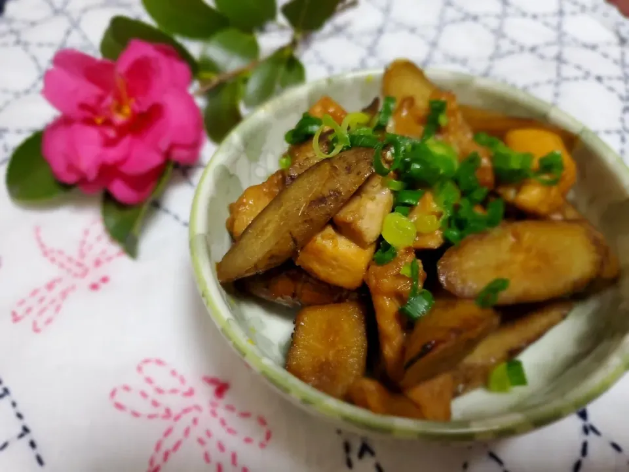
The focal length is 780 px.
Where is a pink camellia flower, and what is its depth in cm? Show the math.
Location: (120, 120)
Edges: (44, 157), (191, 80)
Apparent span = sqrt((191 - 44)**2 + (157 - 80)**2) = 166 px
Physical span ~ 6.3 cm
Distance = focal length * physical span / apparent span = 780 * 6.3 / 166 = 29.6 cm
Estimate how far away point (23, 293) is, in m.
0.286
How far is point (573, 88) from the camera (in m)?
0.337
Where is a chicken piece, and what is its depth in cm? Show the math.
Location: (389, 308)
Edges: (392, 379), (398, 252)
Apparent span = sqrt((398 - 392)**2 + (379 - 252)**2) = 127 px
Physical span ~ 3.7 cm
Distance = focal length * physical span / apparent span = 780 * 3.7 / 127 = 22.7 cm
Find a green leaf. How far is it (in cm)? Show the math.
Location: (137, 32)
Edges: (105, 32), (196, 61)
Apparent span = sqrt((196 - 105)**2 + (61 - 32)**2) = 96 px
Physical span ~ 3.9 cm
Distance = focal length * physical span / apparent span = 780 * 3.9 / 96 = 31.7 cm
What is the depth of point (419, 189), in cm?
24.3
